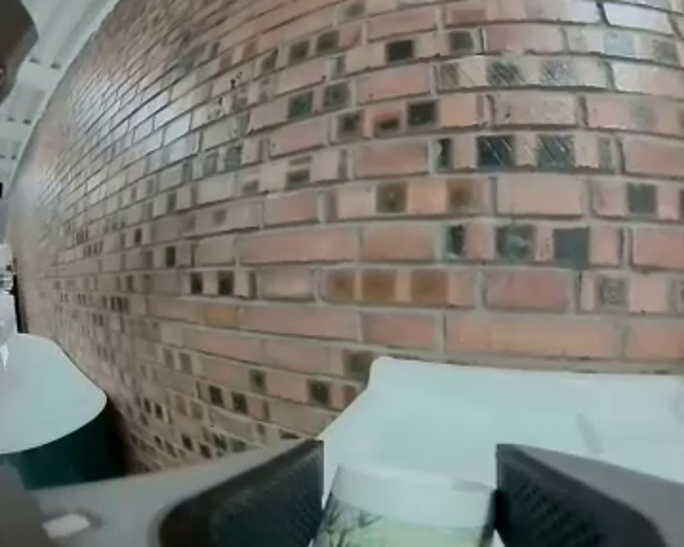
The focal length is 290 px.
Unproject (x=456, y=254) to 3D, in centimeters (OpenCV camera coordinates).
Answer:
(14.7, -2.7, 35.3)

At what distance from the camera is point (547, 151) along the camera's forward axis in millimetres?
292

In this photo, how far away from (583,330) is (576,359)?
0.039 meters

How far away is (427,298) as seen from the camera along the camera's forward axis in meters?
0.373

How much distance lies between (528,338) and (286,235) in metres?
0.397

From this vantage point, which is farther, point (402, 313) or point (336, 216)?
point (336, 216)

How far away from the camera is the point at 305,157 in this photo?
1.522ft

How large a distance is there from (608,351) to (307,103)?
587 mm

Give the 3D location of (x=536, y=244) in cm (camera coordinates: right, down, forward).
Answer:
(23.6, -4.0, 30.3)

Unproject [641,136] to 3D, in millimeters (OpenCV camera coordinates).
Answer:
(365, -192, 229)

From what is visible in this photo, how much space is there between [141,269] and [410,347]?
0.724m

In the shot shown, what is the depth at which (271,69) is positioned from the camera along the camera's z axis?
1.656 feet

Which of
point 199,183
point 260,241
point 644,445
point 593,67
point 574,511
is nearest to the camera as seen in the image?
point 574,511

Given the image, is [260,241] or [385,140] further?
[260,241]

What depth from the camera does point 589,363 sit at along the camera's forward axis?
10.56 inches

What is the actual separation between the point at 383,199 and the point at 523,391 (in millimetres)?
318

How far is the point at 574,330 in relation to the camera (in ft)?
0.916

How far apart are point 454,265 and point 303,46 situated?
47.7 cm

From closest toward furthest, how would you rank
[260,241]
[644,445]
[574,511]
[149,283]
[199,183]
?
1. [574,511]
2. [644,445]
3. [260,241]
4. [199,183]
5. [149,283]

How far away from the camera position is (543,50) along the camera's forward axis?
0.285 metres

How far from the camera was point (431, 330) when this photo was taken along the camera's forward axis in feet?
1.219

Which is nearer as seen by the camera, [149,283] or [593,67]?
[593,67]

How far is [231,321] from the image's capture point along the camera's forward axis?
0.557 metres
